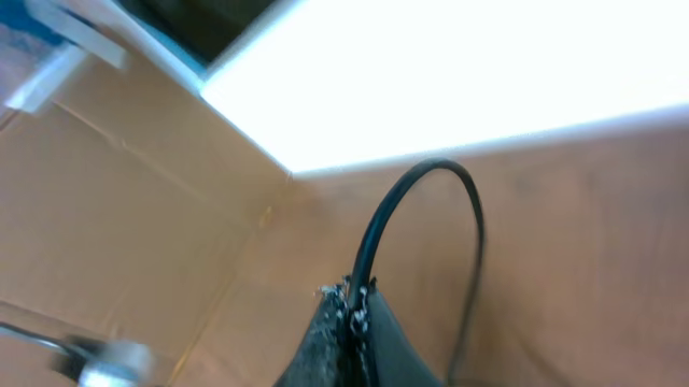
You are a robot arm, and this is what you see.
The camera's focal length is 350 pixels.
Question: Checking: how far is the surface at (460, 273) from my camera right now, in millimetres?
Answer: Approximately 488 mm.

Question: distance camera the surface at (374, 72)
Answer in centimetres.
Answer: It's about 59.6 cm away.

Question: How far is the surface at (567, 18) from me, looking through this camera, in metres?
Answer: Estimated at 0.396 m.

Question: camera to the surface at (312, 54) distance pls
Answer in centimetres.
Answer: 62.2 cm from the camera.

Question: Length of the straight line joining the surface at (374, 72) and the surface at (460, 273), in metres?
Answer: Around 0.354 m.

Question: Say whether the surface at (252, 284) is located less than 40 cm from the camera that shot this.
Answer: nope

